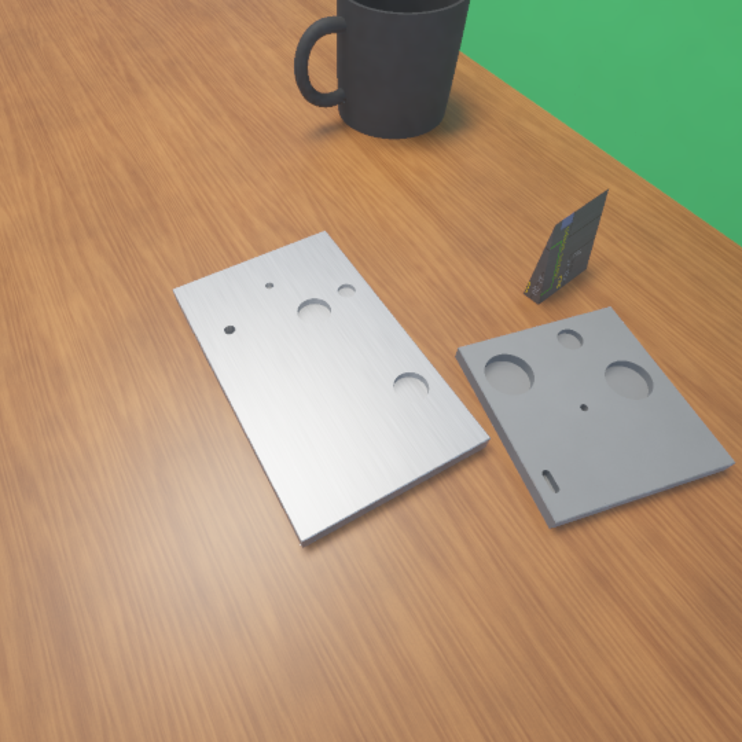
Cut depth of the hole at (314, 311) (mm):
5
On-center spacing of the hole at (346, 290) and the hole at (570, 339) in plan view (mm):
125
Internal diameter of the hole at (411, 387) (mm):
18
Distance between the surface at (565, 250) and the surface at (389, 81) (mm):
175
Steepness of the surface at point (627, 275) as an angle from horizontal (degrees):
0
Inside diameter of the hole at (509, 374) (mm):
26
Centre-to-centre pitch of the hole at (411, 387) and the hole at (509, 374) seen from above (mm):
53
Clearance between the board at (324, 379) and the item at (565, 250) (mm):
82
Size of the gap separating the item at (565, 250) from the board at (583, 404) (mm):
19
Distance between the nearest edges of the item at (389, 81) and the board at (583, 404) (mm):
196
